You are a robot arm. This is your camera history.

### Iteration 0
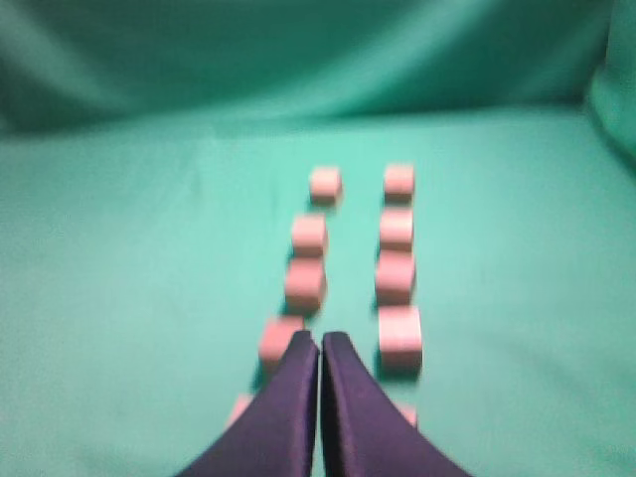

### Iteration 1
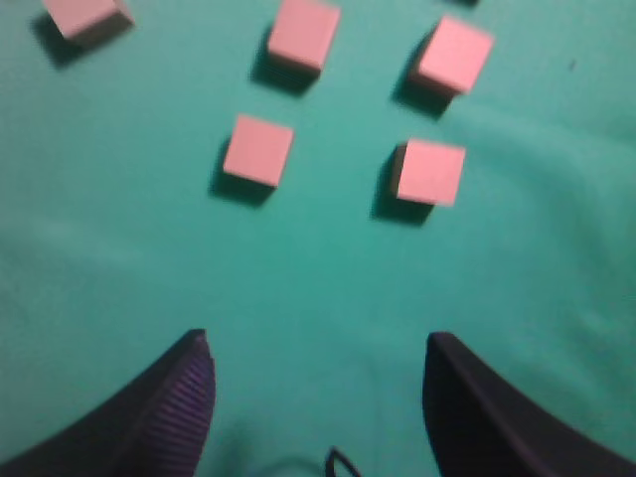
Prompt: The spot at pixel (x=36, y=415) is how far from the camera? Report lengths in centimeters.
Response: 30.0

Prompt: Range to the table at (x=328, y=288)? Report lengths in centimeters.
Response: 30.1

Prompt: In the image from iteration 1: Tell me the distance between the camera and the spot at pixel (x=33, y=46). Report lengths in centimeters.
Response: 28.2

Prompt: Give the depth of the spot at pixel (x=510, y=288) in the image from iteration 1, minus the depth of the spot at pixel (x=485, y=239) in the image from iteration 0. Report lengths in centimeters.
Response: -14.0

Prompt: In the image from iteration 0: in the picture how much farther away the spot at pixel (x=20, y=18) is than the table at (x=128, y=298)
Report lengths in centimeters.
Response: 20.0

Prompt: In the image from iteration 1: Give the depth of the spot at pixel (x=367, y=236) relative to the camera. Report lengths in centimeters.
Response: 30.0

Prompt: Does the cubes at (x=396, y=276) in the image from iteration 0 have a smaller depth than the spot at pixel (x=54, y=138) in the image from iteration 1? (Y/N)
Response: N

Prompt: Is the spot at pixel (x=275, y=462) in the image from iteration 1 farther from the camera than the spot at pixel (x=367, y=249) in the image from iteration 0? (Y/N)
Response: N

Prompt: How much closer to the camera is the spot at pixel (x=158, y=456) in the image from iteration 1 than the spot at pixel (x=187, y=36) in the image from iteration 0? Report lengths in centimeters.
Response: 56.2

